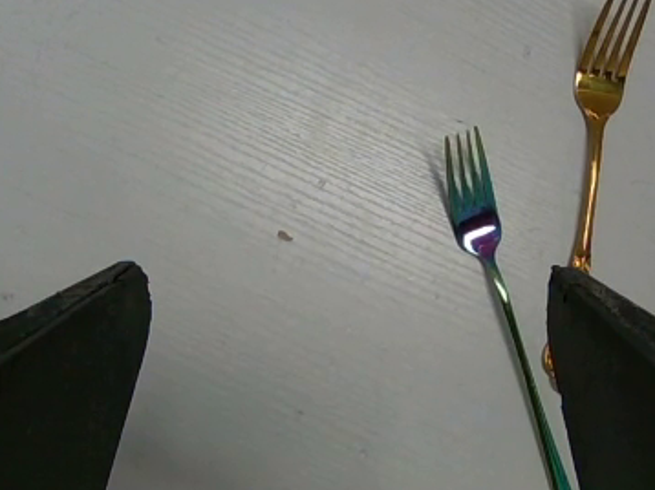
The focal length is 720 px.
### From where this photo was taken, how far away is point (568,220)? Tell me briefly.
Roughly 349 mm from the viewpoint.

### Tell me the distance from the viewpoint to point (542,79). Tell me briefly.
I'd say 350 mm.

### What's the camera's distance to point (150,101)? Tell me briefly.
323 mm from the camera.

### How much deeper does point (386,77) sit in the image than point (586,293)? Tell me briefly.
Point (386,77) is farther by 216 mm.

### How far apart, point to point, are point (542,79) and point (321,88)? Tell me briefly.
roughly 112 mm

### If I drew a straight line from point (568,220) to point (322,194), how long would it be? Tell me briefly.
Just about 122 mm.

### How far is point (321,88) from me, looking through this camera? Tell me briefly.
Roughly 334 mm from the viewpoint.

